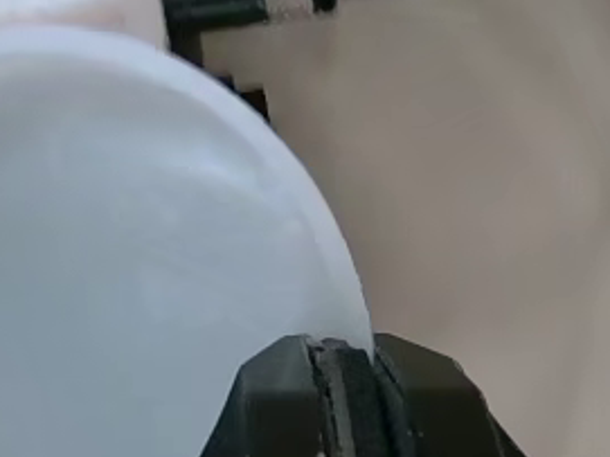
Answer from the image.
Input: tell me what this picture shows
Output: a close-up of dark gripper fingers at the rim of a large, round white item, with a plain beige surface on the right.
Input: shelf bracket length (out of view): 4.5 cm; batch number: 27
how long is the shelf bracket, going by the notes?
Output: the shelf bracket is 4.5 cm long.
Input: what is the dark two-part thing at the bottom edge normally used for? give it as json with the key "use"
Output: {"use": "gripping and holding things"}
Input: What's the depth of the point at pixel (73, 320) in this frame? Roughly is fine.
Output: Around 107 millimeters
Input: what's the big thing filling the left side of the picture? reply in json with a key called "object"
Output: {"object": "a smooth white item with a curved rim, maybe a plate or bowl"}
